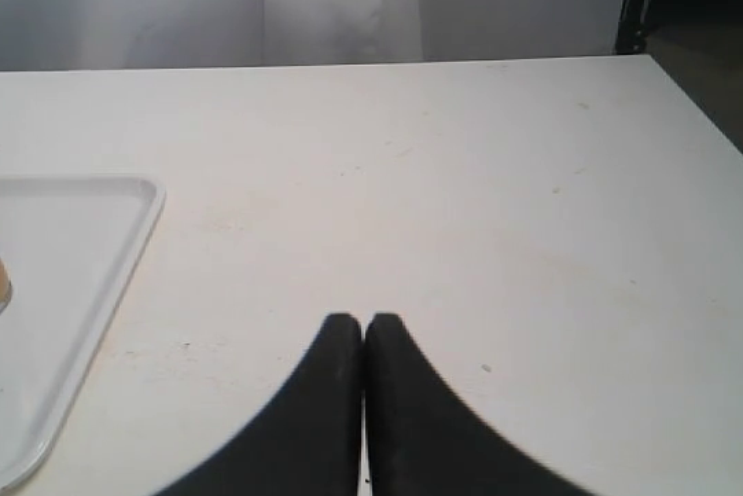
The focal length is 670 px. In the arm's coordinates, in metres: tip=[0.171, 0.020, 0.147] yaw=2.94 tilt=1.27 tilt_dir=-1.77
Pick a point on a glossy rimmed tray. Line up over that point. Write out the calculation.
Glossy rimmed tray: at (67, 323)
Where the gripper would land: below the picture
Gap right in the picture: about -0.161 m
Gap up in the picture: about 0.193 m
Picture right, in the arm's axes = (cos(yaw), sin(yaw)) = (cos(2.94), sin(2.94)) = (-0.980, 0.200)
Picture up, in the arm's axes = (-sin(yaw), cos(yaw)) = (-0.200, -0.980)
Move = gap right * picture right + gap up * picture up = -0.161 * (-0.980, 0.200) + 0.193 * (-0.200, -0.980) = (0.119, -0.221) m
Goal = tip + move = (0.171, 0.020) + (0.119, -0.221) = (0.290, -0.201) m
Length of the move = sqrt(0.119^2 + (-0.221)^2) = 0.251 m
Lined up before moving (within 0.02 m)? 0.251 >= 0.02, so no
